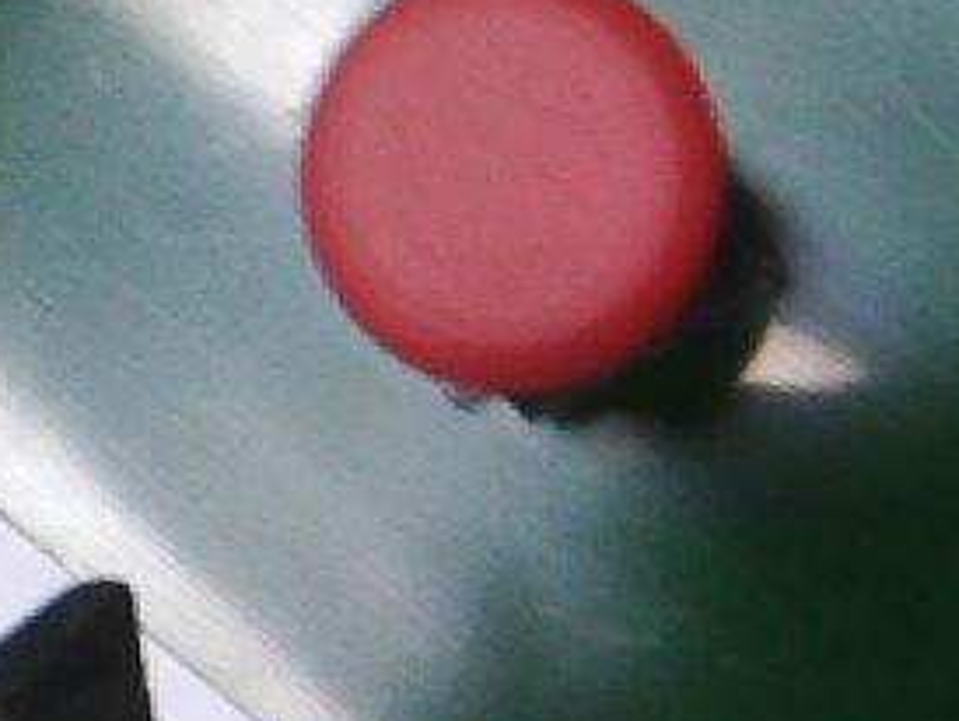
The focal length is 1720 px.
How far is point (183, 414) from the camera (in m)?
0.222
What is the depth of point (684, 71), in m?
0.138
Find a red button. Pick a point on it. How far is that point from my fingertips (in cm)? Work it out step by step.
Where the fingertips would meet: at (742, 699), depth ≈ 11.7 cm
Red button: at (512, 176), depth ≈ 13.6 cm
Ahead = object depth − fingertip depth = 13.6 − 11.7 = 1.9 cm
Right of the fingertips ≈ -1.8 cm
Down from the fingertips ≈ -3.6 cm
Total distance = √(ahead² + right² + down²) = √(1.9² + (-1.8)² + (-3.6)²) = 4.5 cm
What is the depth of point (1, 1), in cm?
23.0
